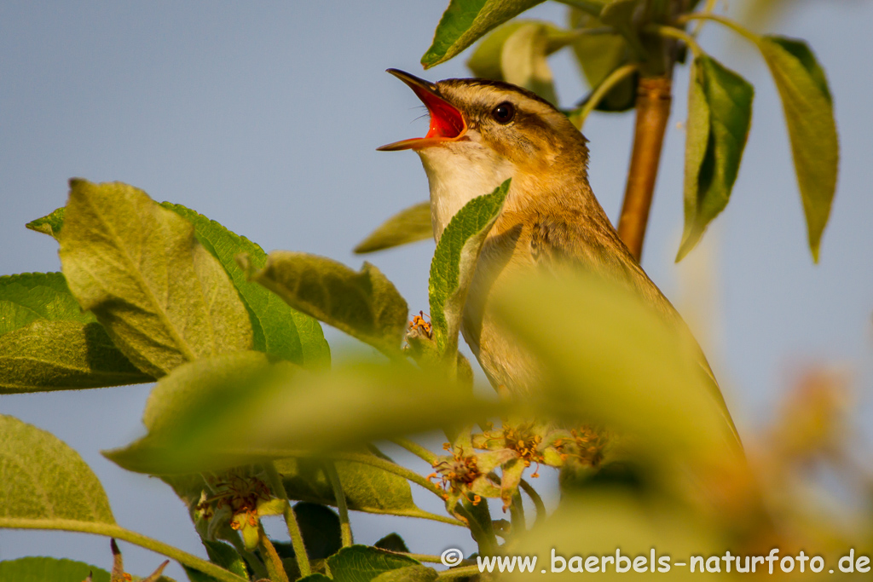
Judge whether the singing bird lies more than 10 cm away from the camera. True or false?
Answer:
true
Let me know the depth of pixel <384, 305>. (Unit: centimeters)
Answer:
11.7 cm
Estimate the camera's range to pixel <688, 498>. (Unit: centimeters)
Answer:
9.6 cm
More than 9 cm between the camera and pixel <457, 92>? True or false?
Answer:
true
